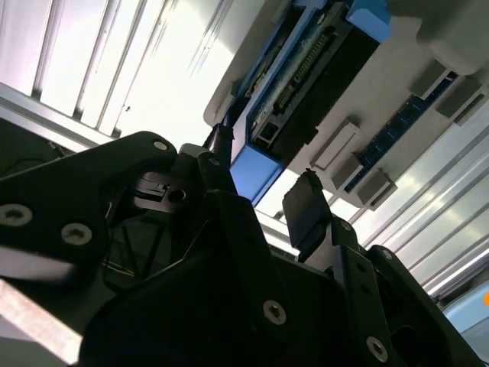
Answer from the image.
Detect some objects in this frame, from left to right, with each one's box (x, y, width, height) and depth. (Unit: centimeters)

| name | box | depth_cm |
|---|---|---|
| light blue plastic object | [230, 145, 53, 61] | 14.5 |
| blue circuit board holder | [231, 0, 159, 205] | 14.5 |
| light blue plastic object | [347, 0, 44, 43] | 10.5 |
| light blue plastic object | [444, 281, 45, 52] | 39.3 |

